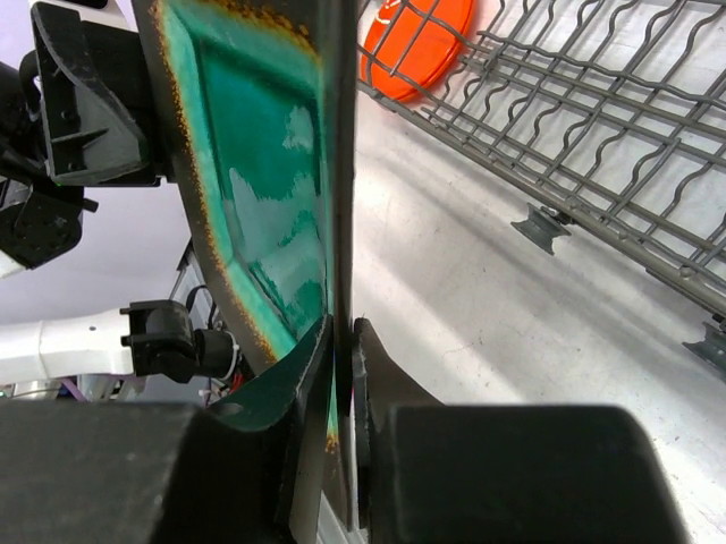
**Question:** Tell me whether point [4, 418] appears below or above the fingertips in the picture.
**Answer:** Below.

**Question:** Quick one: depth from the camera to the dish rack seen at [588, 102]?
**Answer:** 32.1 cm.

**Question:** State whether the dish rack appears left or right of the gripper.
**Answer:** Right.

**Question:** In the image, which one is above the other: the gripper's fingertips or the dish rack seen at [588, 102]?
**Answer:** The dish rack seen at [588, 102].

